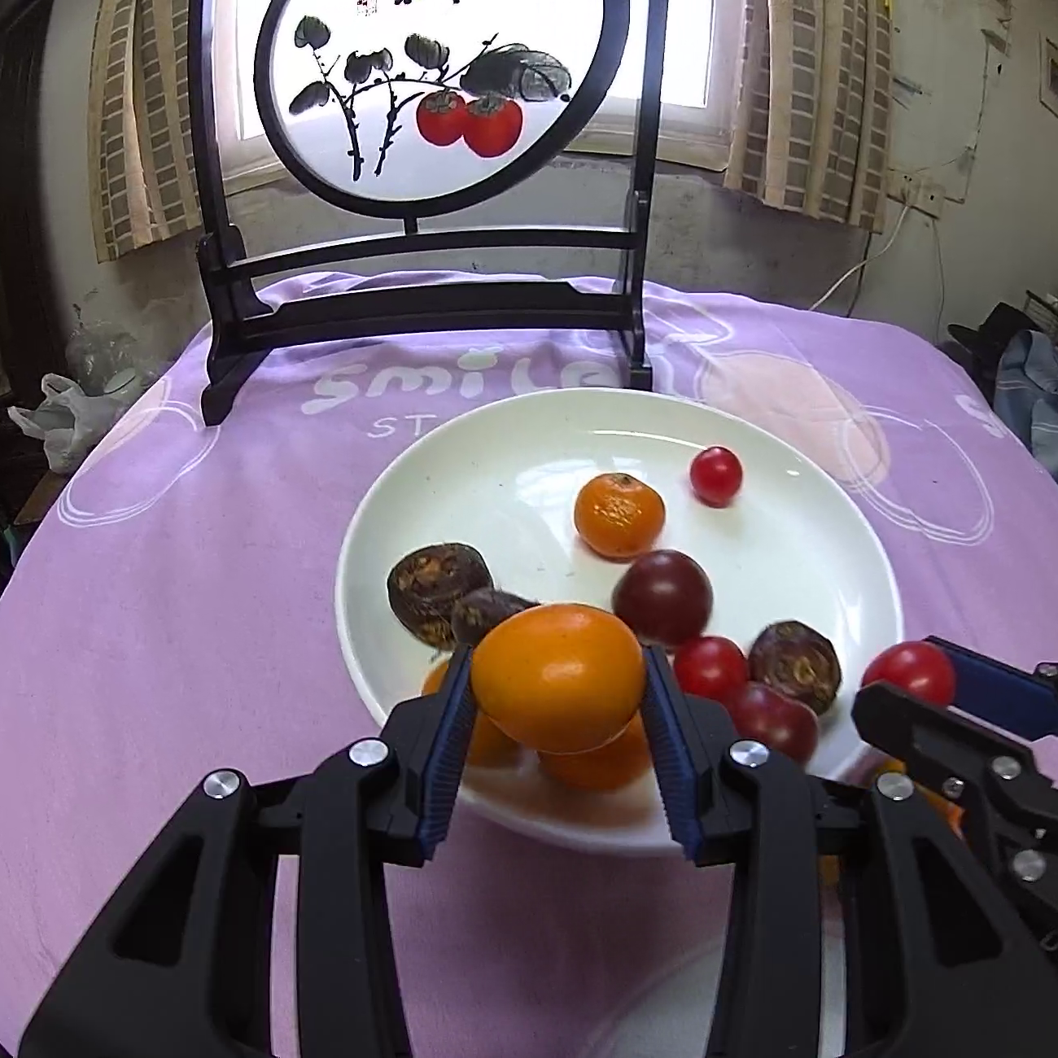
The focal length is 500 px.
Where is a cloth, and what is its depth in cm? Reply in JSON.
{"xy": [159, 640], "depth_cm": 19.0}
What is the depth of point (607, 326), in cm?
37.4
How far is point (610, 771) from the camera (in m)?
0.15
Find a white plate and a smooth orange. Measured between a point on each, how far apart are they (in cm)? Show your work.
White plate: at (493, 479), depth ≈ 27.3 cm
Smooth orange: at (557, 674), depth ≈ 9.8 cm
Gap across the image ≈ 6.8 cm
Depth gap = 27.3 − 9.8 = 17.5 cm
Total distance = √(gap across the image² + depth gap²) = √(6.8² + 17.5²) = 18.8 cm
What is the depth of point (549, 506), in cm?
26.3
